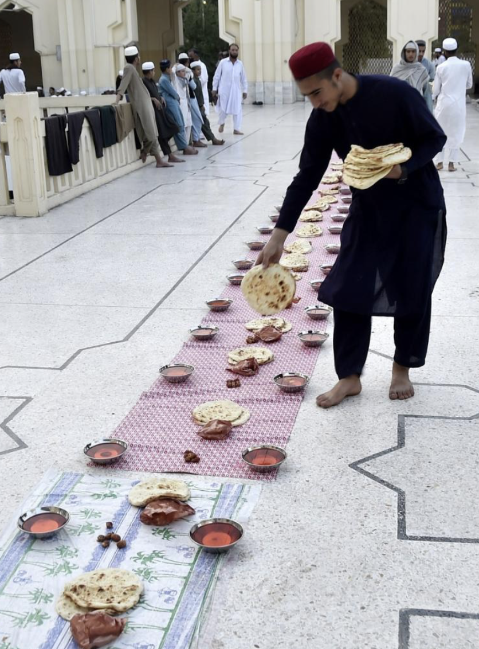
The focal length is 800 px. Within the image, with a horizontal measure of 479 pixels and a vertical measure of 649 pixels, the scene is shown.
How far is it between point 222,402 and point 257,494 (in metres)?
0.77

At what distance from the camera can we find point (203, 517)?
2750mm

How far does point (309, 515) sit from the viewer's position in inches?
108

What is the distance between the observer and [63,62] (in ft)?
78.1

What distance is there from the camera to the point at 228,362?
4.15 metres

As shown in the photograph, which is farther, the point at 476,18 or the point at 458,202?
the point at 476,18

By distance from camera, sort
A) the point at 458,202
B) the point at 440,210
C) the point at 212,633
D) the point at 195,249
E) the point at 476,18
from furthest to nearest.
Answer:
the point at 476,18 > the point at 458,202 > the point at 195,249 > the point at 440,210 > the point at 212,633

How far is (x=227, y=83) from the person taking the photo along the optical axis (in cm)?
1546

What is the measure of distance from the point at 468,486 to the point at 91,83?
23.0 metres

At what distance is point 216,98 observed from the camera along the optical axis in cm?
1652

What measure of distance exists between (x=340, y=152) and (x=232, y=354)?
1283mm

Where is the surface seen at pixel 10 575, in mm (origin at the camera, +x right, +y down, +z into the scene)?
(-703, 768, 2453)

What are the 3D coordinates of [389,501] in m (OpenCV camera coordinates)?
(0.53, 0.62, 2.80)

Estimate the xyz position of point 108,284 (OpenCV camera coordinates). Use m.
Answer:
(-0.93, -0.28, 5.65)

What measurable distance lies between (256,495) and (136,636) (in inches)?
31.5

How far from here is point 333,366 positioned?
4074 millimetres

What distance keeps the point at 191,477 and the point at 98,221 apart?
5.31 m

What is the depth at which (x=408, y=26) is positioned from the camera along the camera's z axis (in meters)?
22.1

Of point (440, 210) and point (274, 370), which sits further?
point (274, 370)

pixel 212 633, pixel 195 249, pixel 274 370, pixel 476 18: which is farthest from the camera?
pixel 476 18

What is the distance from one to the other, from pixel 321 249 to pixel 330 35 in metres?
18.5

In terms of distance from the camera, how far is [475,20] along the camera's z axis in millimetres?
27562

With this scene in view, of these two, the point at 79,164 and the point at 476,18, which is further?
the point at 476,18
